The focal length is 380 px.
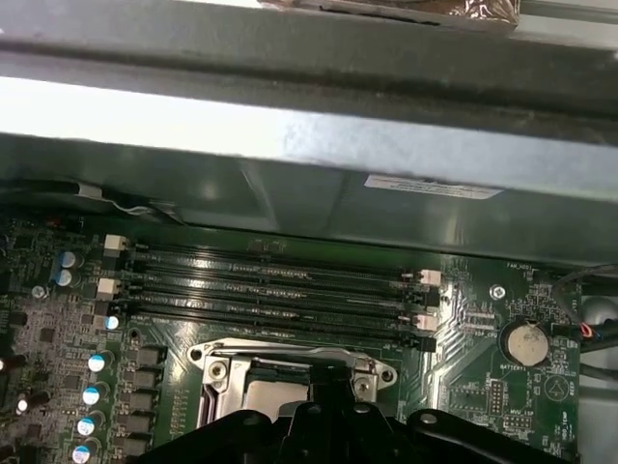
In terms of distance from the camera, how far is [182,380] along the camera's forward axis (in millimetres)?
185

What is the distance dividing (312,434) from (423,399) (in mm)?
110

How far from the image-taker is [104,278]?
6.78 inches

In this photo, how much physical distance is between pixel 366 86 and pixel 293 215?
10.7cm

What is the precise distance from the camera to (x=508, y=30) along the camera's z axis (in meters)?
0.231

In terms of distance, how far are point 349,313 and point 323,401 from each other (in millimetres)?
69

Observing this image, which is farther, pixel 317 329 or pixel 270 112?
pixel 317 329

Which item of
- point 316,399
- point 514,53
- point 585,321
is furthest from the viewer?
point 585,321

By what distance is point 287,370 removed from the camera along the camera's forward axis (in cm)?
18.1

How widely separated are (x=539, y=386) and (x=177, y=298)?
0.184 metres

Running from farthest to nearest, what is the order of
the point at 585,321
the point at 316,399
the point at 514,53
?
the point at 585,321
the point at 316,399
the point at 514,53

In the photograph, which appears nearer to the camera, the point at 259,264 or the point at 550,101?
the point at 550,101

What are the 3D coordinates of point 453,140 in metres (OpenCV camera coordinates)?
(0.018, -0.011, 0.046)

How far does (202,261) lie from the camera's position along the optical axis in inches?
7.53

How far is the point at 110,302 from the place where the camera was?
173mm

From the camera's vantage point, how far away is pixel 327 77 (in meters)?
0.045

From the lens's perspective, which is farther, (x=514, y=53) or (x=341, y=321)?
(x=341, y=321)

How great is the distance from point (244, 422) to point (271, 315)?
0.280 feet

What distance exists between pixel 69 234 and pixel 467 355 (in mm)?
209

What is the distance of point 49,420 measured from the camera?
0.182 m

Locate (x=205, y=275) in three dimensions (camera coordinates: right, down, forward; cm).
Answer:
(-5.0, 1.9, 19.0)

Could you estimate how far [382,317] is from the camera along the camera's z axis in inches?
7.40

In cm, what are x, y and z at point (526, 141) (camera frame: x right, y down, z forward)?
(2.7, -1.1, 4.6)
